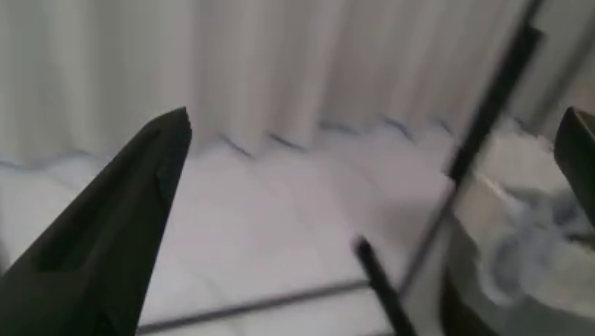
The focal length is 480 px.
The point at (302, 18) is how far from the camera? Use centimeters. About 124 centimeters.
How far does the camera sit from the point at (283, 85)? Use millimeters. It's 1363 millimeters away.
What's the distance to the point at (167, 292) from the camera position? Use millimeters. It's roughly 1103 millimeters from the lens.
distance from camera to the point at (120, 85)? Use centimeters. It's 121 centimeters away.
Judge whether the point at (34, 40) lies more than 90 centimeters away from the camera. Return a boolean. true
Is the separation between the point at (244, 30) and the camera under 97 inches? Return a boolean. true
